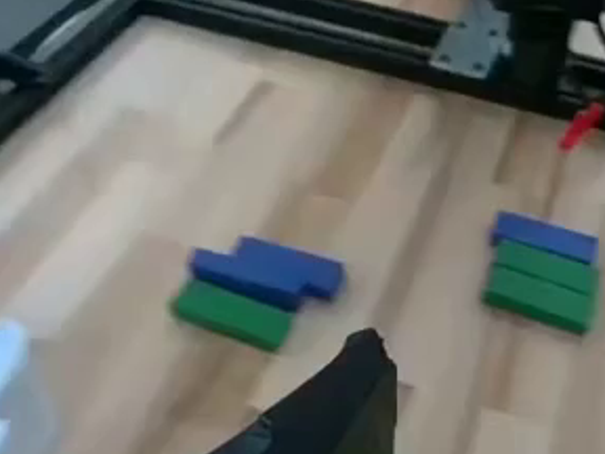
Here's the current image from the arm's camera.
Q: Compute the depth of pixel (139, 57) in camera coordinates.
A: 64.0 cm
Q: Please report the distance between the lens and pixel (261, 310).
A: 44.0 cm
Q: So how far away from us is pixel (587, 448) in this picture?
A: 37.1 cm
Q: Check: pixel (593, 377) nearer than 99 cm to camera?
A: Yep
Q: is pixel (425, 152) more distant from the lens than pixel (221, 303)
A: Yep
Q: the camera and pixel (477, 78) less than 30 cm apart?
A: Nope
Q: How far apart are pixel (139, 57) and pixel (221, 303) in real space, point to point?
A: 28.8 cm
